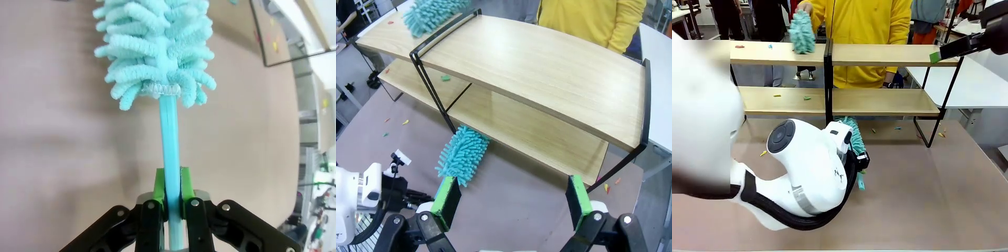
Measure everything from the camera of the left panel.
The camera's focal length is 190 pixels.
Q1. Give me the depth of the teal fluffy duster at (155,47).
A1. Roughly 9.9 cm.

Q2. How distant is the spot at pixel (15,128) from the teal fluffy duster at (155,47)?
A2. Around 13.4 cm, point to point.

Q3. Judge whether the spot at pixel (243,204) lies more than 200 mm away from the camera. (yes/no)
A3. yes

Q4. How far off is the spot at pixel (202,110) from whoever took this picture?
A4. Around 24.7 cm.

